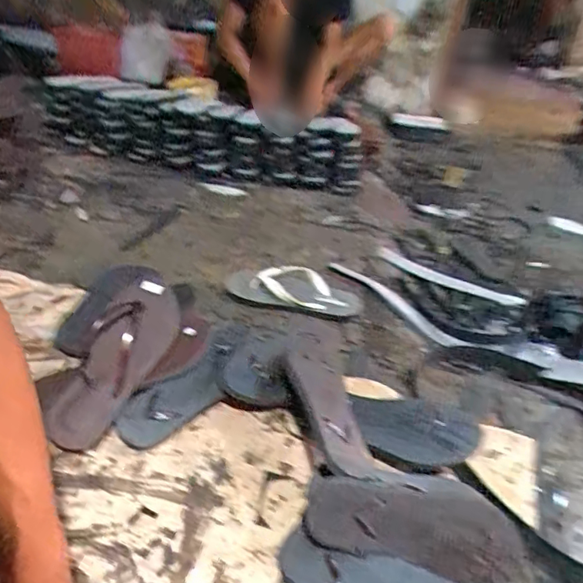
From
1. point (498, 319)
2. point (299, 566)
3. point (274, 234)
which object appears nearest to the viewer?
point (299, 566)

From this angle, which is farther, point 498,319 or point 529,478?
point 498,319

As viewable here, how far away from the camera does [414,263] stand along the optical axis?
1.213 m

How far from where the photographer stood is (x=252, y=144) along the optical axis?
5.054ft

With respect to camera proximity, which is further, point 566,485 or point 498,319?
point 498,319

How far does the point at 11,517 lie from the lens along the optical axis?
38.4cm

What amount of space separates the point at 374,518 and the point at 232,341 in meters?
0.347

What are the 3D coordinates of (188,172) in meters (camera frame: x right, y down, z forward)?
(-0.299, -0.344, 1.493)

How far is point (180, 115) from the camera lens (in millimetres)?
1532

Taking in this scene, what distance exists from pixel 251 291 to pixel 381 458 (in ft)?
1.394

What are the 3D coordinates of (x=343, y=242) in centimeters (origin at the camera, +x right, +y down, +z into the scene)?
(13.0, -12.3, 129.6)

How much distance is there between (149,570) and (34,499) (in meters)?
0.190

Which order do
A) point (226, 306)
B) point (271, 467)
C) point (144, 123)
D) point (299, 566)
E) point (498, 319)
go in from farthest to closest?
point (144, 123) > point (498, 319) > point (226, 306) > point (271, 467) > point (299, 566)

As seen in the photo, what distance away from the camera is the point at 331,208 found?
1436 millimetres

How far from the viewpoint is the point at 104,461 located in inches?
24.88

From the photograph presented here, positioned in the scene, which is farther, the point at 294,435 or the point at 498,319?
the point at 498,319

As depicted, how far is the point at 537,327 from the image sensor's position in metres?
1.048

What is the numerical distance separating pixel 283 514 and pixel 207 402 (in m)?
0.187

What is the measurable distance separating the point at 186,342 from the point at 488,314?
69.5cm

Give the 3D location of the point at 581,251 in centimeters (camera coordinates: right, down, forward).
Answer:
(83.9, -11.5, 149.7)

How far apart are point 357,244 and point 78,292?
2.190 feet

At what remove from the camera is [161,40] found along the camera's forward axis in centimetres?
224.6

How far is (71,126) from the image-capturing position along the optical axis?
161.5 centimetres
